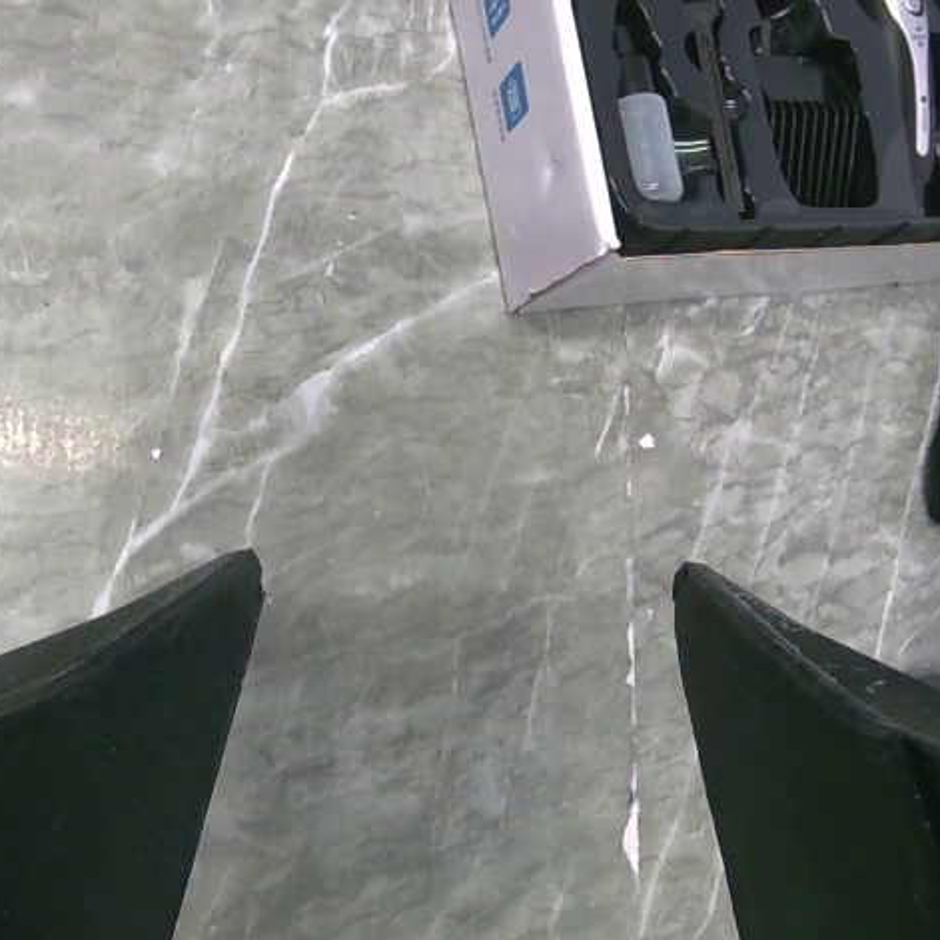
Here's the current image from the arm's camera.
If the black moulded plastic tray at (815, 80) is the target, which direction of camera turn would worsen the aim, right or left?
left
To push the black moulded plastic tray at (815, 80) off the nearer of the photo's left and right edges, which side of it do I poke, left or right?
left
